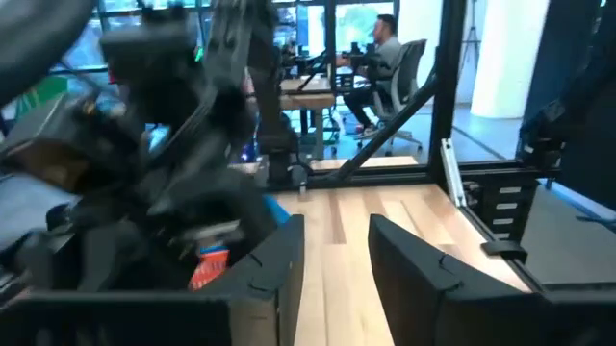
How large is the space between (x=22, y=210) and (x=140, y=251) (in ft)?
10.883

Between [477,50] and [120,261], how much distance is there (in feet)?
15.524

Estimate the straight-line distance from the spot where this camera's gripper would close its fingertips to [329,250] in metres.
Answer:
0.413

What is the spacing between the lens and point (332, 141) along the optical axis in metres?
3.180

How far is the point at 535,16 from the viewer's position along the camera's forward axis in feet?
10.514

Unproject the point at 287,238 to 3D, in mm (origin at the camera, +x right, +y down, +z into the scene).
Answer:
(-6, 17, 85)

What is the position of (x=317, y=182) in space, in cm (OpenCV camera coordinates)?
(1.7, 1.4, 72.2)

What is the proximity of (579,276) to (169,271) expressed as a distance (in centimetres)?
210.1

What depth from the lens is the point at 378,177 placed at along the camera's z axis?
72.5 centimetres

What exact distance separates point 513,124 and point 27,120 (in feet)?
14.615

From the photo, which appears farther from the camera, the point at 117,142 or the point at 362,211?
the point at 362,211

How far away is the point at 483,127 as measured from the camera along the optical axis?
3707 millimetres

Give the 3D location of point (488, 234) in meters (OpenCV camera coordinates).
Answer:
(0.303, 0.098, 0.525)

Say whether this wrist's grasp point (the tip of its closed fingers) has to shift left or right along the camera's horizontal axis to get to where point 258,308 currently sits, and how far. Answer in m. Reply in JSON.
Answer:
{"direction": "left", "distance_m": 0.018}

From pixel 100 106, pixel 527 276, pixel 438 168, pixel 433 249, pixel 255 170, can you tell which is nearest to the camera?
pixel 433 249

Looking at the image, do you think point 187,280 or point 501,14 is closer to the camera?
point 187,280

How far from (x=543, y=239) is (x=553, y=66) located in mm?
1458

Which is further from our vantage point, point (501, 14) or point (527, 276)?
point (501, 14)

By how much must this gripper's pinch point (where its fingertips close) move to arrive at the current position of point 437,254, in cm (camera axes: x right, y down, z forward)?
(2.1, 0.0, -3.4)

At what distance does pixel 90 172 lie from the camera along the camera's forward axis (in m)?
0.165

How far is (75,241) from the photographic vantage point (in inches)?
6.66

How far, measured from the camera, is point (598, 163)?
2.173 metres

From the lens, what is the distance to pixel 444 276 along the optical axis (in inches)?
2.53

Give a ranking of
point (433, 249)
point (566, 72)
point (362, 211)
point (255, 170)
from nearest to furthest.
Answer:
point (433, 249)
point (362, 211)
point (255, 170)
point (566, 72)

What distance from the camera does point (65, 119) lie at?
14.8 cm

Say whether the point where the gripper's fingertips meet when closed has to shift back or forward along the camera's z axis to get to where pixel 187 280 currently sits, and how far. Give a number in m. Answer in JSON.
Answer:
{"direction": "forward", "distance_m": 0.064}

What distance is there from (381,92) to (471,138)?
55.94 inches
